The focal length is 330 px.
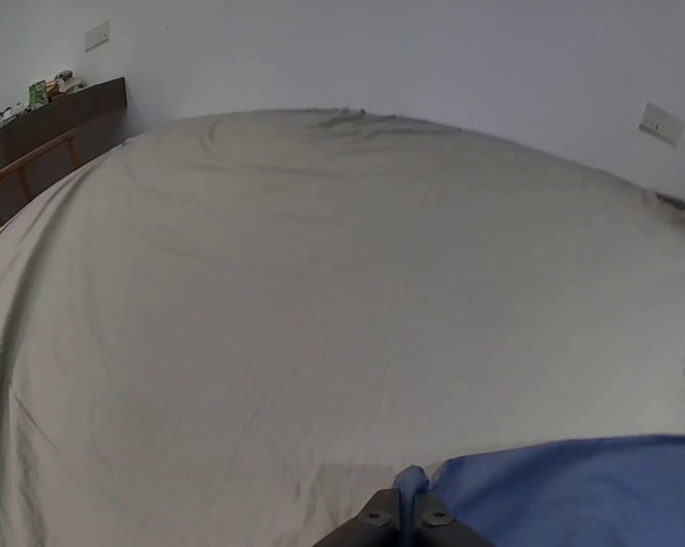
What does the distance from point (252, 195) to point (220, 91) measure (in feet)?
3.044

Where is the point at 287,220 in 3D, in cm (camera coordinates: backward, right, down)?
(-39.3, -6.6, -6.3)

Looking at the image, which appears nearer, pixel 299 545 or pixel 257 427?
pixel 299 545

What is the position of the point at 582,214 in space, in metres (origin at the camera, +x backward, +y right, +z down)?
(-0.490, 0.413, -0.127)

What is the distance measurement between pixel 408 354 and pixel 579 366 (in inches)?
5.71

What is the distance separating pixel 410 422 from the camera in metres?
0.184

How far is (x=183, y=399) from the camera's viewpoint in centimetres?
19.8

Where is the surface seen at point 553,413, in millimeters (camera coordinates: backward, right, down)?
(-182, 144, 93)

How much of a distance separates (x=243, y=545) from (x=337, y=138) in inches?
29.67

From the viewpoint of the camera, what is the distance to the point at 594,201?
572 millimetres

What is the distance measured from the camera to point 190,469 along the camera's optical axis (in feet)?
0.523

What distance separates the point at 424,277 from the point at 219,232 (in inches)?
9.20

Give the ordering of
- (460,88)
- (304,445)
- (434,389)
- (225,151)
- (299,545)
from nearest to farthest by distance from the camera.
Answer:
1. (299,545)
2. (304,445)
3. (434,389)
4. (225,151)
5. (460,88)

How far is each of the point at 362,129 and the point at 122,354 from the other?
0.758 metres

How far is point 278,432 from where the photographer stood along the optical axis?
181 millimetres

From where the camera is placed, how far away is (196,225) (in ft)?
1.288

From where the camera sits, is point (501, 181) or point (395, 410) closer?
point (395, 410)

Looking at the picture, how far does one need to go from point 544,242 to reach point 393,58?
2.766ft

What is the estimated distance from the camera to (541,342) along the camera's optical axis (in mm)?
238

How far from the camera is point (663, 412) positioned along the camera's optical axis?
0.554 feet

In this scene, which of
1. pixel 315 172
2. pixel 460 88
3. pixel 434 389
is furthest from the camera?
pixel 460 88

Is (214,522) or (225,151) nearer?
(214,522)

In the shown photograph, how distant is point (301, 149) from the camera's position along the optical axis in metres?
0.661
